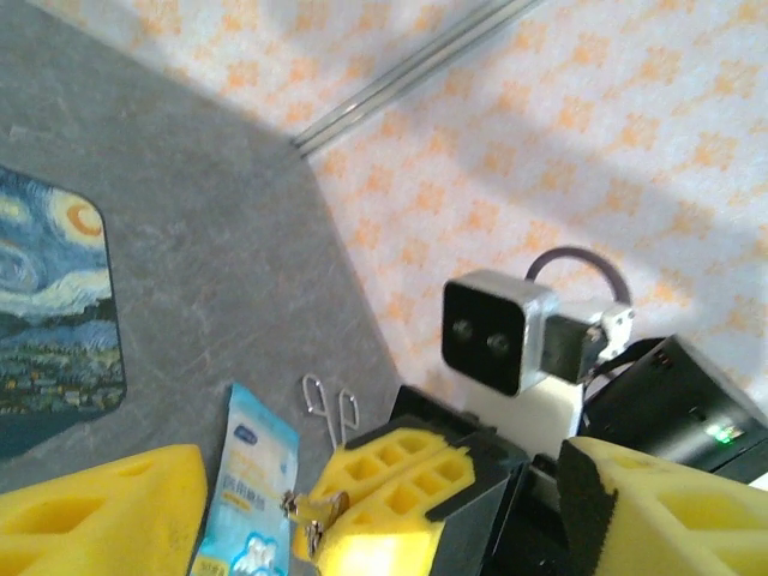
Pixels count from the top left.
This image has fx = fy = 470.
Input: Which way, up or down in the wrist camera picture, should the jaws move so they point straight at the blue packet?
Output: down
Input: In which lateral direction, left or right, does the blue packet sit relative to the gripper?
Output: left
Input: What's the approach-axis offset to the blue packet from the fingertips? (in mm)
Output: 148
